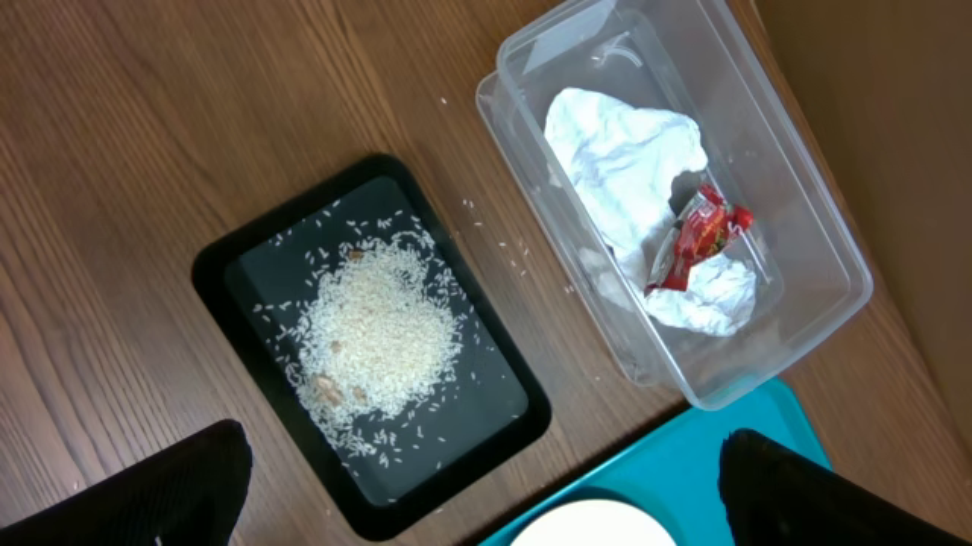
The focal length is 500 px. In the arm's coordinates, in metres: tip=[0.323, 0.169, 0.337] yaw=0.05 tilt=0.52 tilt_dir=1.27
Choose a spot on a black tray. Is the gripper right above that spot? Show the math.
Black tray: at (251, 270)
Going straight down, the gripper lands at: (411, 326)
Error right in the image ~ -0.133 m
Error up in the image ~ 0.047 m
Image right, in the arm's axes = (cos(yaw), sin(yaw)) = (cos(0.05), sin(0.05)) = (0.999, 0.050)
Image up, in the arm's axes = (-sin(yaw), cos(yaw)) = (-0.050, 0.999)
Move = error right * image right + error up * image up = -0.133 * (0.999, 0.050) + 0.047 * (-0.050, 0.999) = (-0.135, 0.040) m
New position = tip + move = (0.323, 0.169) + (-0.135, 0.040) = (0.188, 0.209) m
Length of the move = sqrt((-0.135)**2 + 0.040**2) = 0.141 m
Lined up (within 0.02 m)? 0.141 >= 0.02, so no
